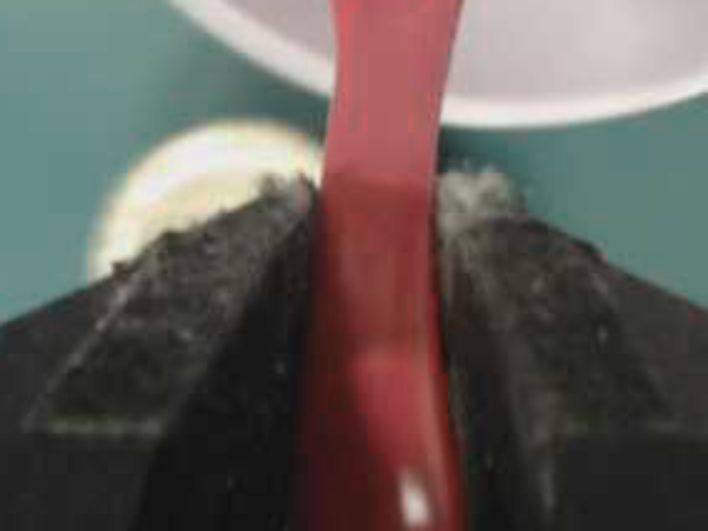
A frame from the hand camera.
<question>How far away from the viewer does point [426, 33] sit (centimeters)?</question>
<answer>I'd estimate 16.5 cm.</answer>
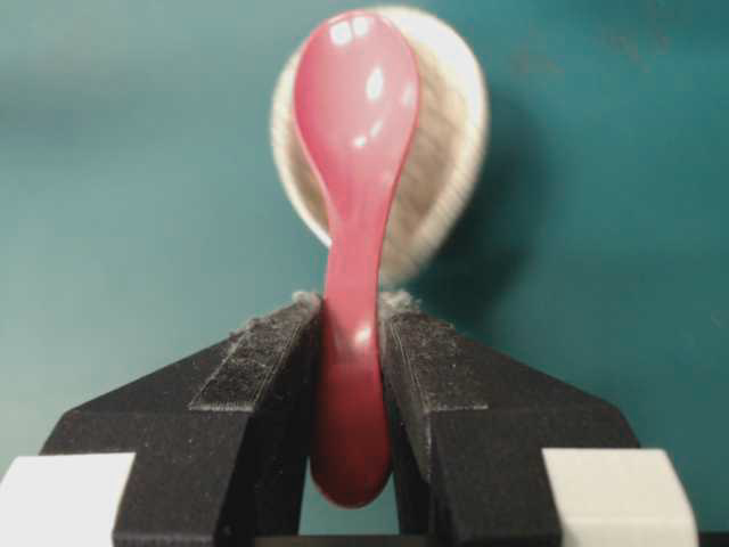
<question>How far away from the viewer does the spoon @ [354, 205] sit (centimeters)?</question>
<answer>I'd estimate 16.7 cm.</answer>
